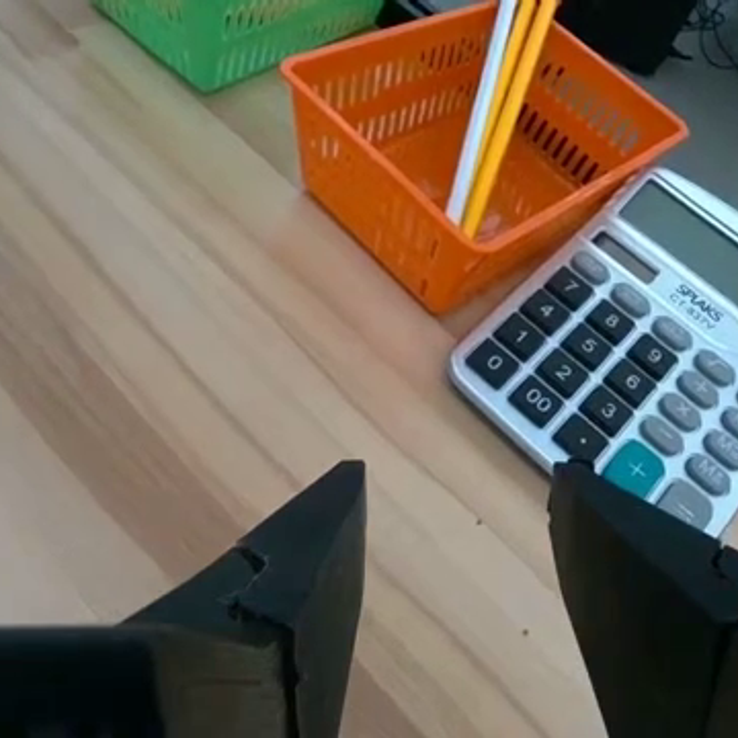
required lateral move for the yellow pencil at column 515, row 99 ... Right
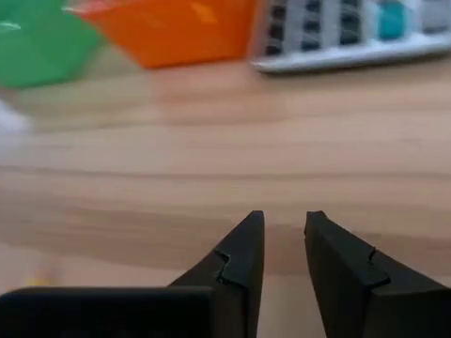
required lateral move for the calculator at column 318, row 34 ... Right
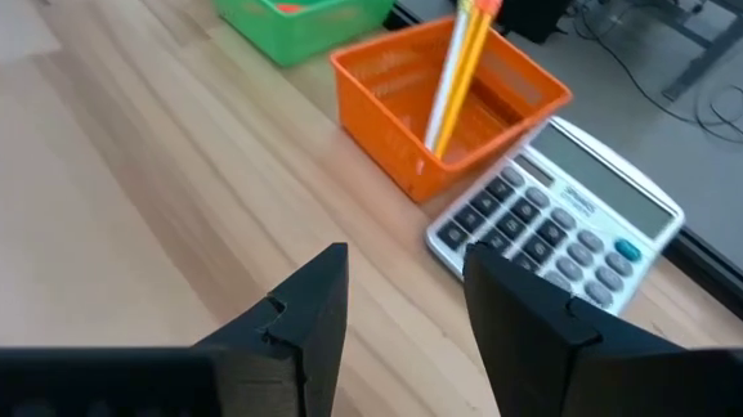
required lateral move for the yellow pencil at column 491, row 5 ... Right
